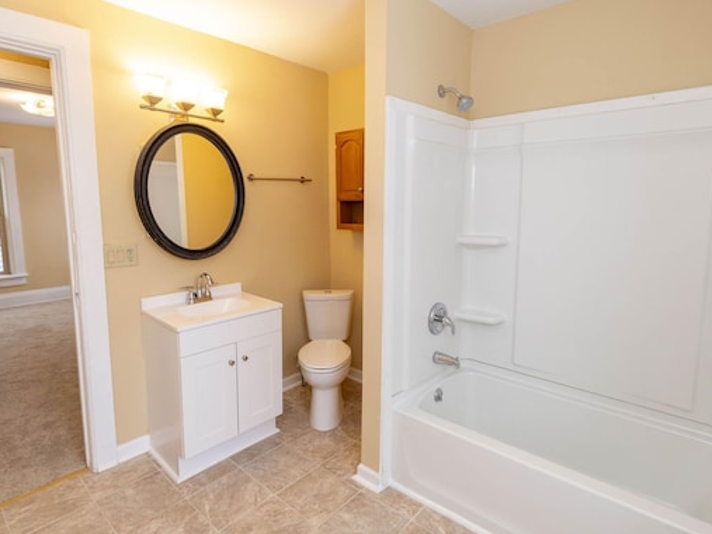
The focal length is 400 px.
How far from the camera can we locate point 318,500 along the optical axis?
6.41 feet

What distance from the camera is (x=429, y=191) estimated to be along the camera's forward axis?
6.74 feet

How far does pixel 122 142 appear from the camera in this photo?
2.10 meters

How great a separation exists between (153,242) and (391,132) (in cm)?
146

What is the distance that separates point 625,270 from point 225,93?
2373 mm

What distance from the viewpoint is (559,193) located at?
204cm

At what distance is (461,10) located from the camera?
2024 millimetres

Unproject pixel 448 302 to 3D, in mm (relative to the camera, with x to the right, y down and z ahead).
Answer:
(548, 209, 2330)

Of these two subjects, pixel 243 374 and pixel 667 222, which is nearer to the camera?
pixel 667 222

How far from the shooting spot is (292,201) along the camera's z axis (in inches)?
117

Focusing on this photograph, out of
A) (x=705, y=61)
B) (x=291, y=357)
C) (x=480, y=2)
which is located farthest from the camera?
(x=291, y=357)

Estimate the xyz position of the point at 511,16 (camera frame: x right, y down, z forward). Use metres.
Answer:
(0.84, -1.36, 2.08)

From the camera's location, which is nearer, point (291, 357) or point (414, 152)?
point (414, 152)

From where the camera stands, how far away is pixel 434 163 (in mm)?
2067

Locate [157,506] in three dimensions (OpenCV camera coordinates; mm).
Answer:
(-929, 1124, 1926)

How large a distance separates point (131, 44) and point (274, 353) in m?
1.85

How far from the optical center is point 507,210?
7.30ft

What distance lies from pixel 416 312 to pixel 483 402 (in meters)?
0.74

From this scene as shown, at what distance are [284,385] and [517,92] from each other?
256 centimetres

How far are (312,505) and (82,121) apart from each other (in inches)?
84.7

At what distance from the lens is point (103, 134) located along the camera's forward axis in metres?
2.03

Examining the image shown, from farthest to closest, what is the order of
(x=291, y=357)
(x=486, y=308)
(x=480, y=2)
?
(x=291, y=357) > (x=486, y=308) > (x=480, y=2)

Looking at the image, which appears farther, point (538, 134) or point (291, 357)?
point (291, 357)
